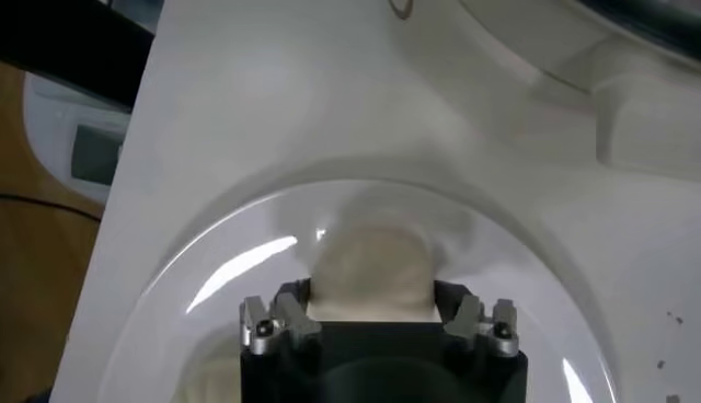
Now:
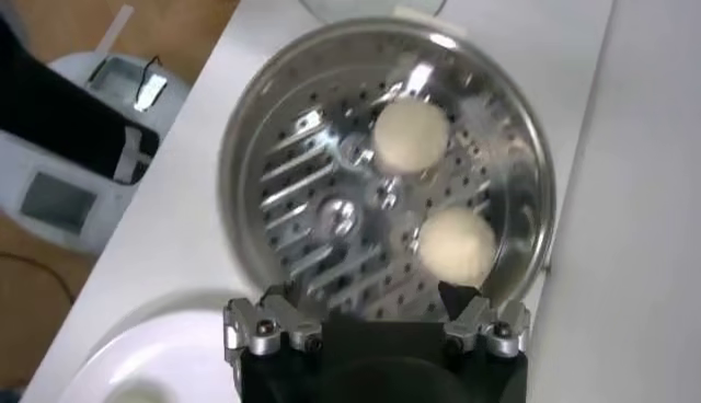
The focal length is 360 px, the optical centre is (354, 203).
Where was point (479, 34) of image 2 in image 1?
out of view
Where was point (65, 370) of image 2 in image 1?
[109, 331]
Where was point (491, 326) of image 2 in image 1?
on the gripper
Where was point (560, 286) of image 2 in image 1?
out of view
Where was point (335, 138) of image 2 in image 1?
out of view
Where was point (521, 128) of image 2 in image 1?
out of view
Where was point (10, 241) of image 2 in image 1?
[78, 218]
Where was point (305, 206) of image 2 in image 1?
out of view
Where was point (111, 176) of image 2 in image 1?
hidden
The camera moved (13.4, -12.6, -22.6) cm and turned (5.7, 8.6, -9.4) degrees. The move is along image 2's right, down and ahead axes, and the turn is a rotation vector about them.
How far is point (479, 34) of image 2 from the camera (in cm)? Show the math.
Same point in image 1: out of view, so can't triangulate
Depth ≈ 60.2 cm
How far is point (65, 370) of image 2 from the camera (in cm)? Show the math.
Same point in image 1: (109, 331)
Lens distortion: small
With the camera's turn undone = (109, 331) rotated by (-5.7, -8.6, 9.4) degrees = (-17, 339)
Shift in x = -17 - 65 = -82 px
Pixels from centre = -17 - 354 = -371 px
Depth = (focal length * move right - pixels from centre * move ahead) / shift = (360 * 13.4 - (-371) * (-22.6)) / (-82) = (4824 - 8384.6) / (-82) = -3560.6 / (-82) = 43.4 cm
